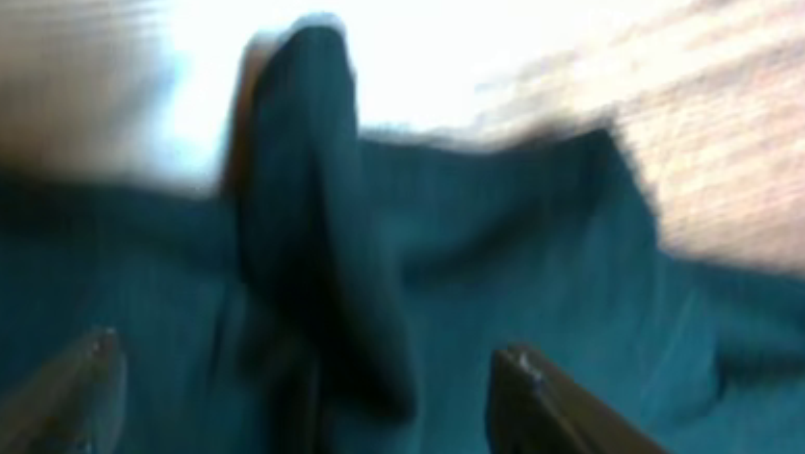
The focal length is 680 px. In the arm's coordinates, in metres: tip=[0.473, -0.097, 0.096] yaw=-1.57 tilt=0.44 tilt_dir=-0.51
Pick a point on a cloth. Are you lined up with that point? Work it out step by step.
Cloth: pixel (315, 298)
Spot straight below the gripper: (227, 218)
Gap right in the picture ≈ 0.025 m
Gap up in the picture ≈ -0.024 m
Picture right, in the arm's axes = (cos(yaw), sin(yaw)) = (cos(-1.57), sin(-1.57)) = (0.001, -1.000)
Picture up, in the arm's axes = (-sin(yaw), cos(yaw)) = (1.000, 0.001)
Move = gap right × picture right + gap up × picture up = 0.025 × (0.001, -1.000) + (-0.024) × (1.000, 0.001) = (-0.024, -0.025) m
Target = tip + move = (0.473, -0.097) + (-0.024, -0.025) = (0.449, -0.122) m
Distance to move = √((-0.024)² + (-0.025)²) = 0.035 m
Lined up (within 0.02 m)? 0.035 ≥ 0.02, so no
